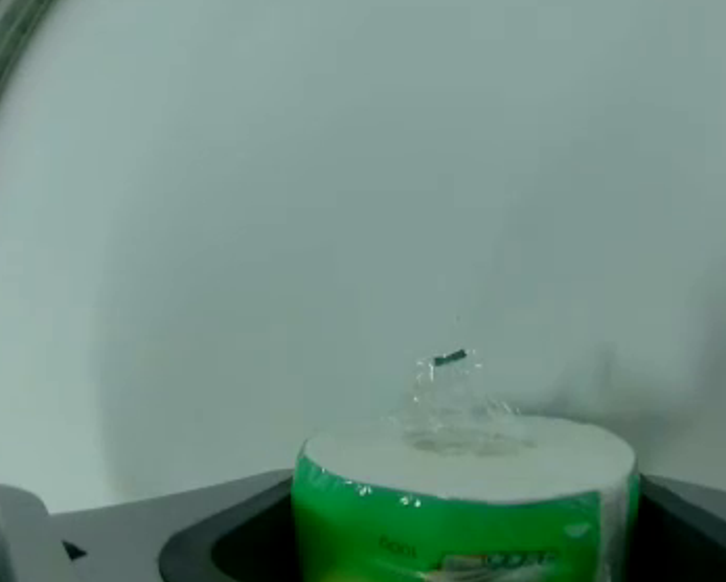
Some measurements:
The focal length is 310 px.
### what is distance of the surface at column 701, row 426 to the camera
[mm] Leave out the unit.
87

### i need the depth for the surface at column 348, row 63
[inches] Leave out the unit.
7

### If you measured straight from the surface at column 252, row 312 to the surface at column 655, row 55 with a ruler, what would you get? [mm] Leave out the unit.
275

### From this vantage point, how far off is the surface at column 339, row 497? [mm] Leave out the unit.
67

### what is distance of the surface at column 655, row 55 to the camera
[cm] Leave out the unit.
11

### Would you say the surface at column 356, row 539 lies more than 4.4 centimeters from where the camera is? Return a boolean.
true

